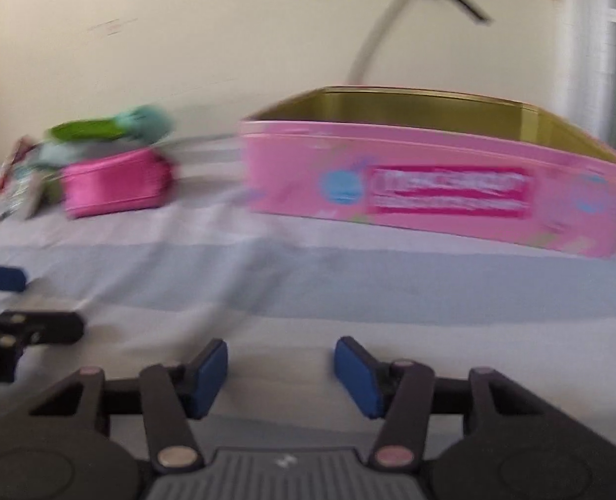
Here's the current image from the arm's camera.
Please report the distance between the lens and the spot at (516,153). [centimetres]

The spot at (516,153) sits about 20.4 cm away.

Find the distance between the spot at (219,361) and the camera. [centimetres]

It's roughly 12.0 cm from the lens.

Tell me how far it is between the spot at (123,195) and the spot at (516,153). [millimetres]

roughly 309 mm

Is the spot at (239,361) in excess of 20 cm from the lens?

no

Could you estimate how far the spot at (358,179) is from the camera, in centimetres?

The depth is 24.7 cm.

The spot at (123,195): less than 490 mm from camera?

yes

